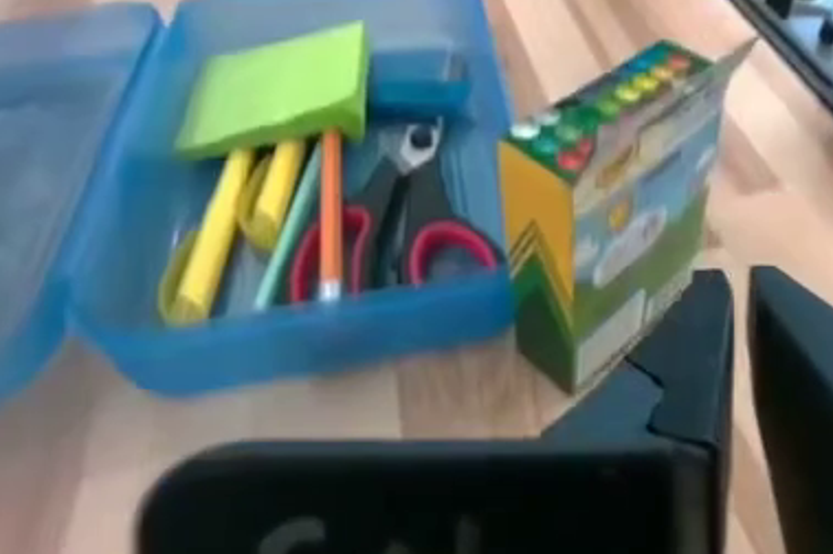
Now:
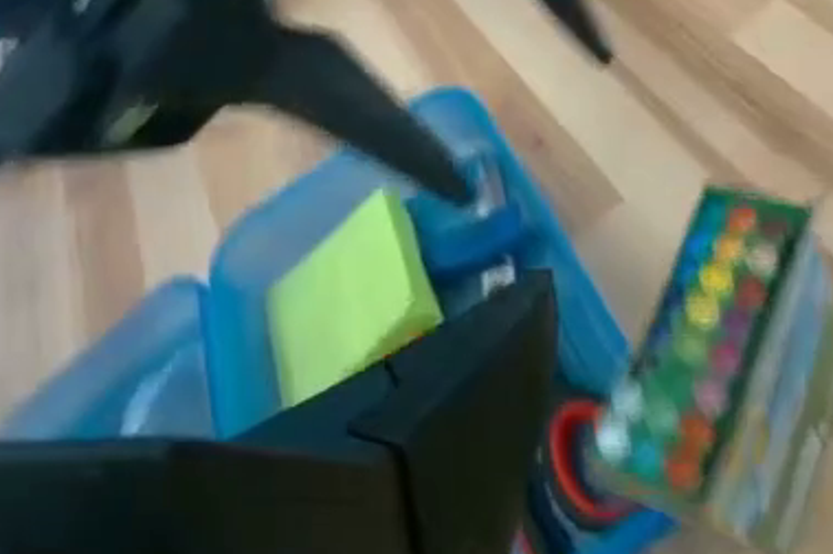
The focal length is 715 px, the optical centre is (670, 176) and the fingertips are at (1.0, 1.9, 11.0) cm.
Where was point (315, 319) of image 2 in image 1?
[243, 87]
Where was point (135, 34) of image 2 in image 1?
out of view
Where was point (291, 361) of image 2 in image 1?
[205, 107]
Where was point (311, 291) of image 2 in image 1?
[249, 68]
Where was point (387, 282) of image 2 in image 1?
[331, 81]
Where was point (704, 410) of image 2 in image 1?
[600, 139]
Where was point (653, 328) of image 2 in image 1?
[585, 89]
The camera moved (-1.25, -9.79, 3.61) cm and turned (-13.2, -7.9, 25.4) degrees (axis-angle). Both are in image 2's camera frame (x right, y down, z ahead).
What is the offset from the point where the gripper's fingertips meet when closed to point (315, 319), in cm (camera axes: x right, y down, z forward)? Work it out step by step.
In image 1: (243, 87)
Lens distortion: small
Corrected for the turn = (243, 87) rotated by (13.2, 7.9, -25.4) degrees = (325, 97)
Shift in y = 97 - 319 = -222 px
Pixels from centre = 97 - 176 = -79 px
Depth = (focal length × move down - pixels from centre × move ahead) / shift = (715 × (-9.79) - (-79) × 3.61) / (-222) = (-6999.85 - (-285.19)) / (-222) = -6714.66 / (-222) = 30.2 cm
Right of the camera ≈ -15.1 cm
Down from the camera ≈ 6.1 cm
From the fingertips = (right, down, depth) - fingertips = (-15.1, 6.1, 30.2) - (1.0, 1.9, 11.0) = (-16.1, 4.2, 19.2) cm
Between the fingers? no
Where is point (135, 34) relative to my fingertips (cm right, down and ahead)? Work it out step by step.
In image 1: out of view, so can't triangulate
Estimated depth ≈ 16.6 cm
Right of the camera ≈ -12.6 cm
Down from the camera ≈ -3.3 cm
From the fingertips = (right, down, depth) - fingertips = (-12.6, -3.3, 16.6) - (1.0, 1.9, 11.0) = (-13.6, -5.2, 5.6) cm
Between the fingers? no
